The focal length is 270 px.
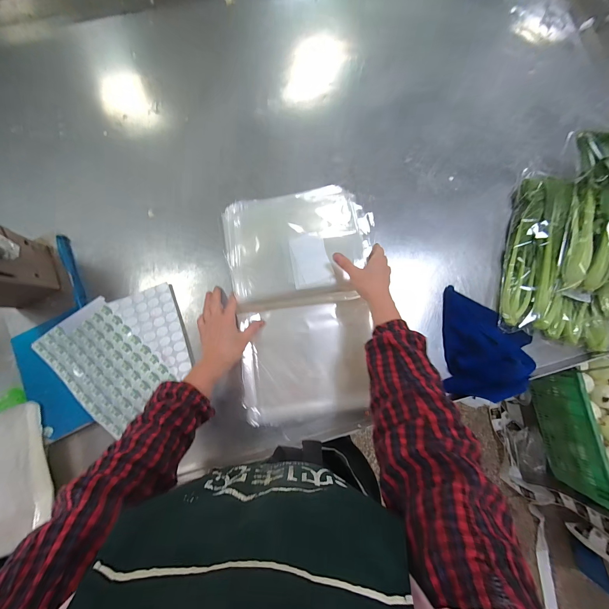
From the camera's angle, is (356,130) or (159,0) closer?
(356,130)

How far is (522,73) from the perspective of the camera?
0.663m

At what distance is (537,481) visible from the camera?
1149 millimetres

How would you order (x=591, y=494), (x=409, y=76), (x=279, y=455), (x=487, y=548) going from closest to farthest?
(x=487, y=548) < (x=279, y=455) < (x=409, y=76) < (x=591, y=494)

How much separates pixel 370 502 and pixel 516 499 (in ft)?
4.551

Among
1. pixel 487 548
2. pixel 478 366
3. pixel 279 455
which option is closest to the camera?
pixel 487 548

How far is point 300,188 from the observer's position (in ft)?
1.961

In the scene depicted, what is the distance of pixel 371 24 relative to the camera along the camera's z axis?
2.269 ft

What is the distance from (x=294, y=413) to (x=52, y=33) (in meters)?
1.021

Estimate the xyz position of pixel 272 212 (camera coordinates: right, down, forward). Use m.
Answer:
(-0.065, -0.190, 0.565)

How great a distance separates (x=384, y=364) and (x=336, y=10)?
2.899 ft

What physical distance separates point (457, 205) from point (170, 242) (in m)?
0.607

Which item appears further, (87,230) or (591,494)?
(591,494)

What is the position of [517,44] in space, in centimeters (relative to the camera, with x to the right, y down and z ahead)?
(53.2, -65.0, 68.6)

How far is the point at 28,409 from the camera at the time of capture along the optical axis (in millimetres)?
459

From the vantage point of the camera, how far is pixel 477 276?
55.4 cm

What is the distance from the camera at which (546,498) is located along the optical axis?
1126mm

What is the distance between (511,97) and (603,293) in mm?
490

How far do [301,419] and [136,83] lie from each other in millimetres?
861

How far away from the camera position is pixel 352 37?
0.684 meters

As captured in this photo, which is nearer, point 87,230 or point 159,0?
point 87,230

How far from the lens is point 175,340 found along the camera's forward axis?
0.521 meters

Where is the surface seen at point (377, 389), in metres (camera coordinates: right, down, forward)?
(0.099, 0.116, 0.374)
